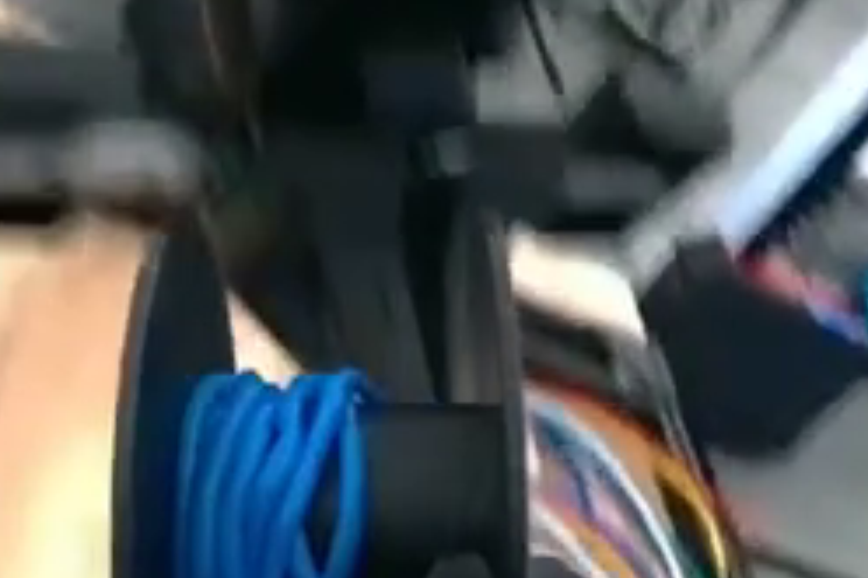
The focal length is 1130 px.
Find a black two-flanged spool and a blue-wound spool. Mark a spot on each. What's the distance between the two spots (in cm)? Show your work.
Black two-flanged spool: at (446, 453), depth: about 11.8 cm
Blue-wound spool: at (274, 436), depth: about 11.8 cm
Gap in the image plane: about 1.8 cm
Depth gap = 11.8 - 11.8 = 0.0 cm
Straight-line distance = sqrt(gap in the image plane^2 + depth gap^2) = sqrt(1.8^2 + 0.0^2) = 1.8 cm
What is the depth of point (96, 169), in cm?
22.8
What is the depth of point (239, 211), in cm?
24.0
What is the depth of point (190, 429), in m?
0.121
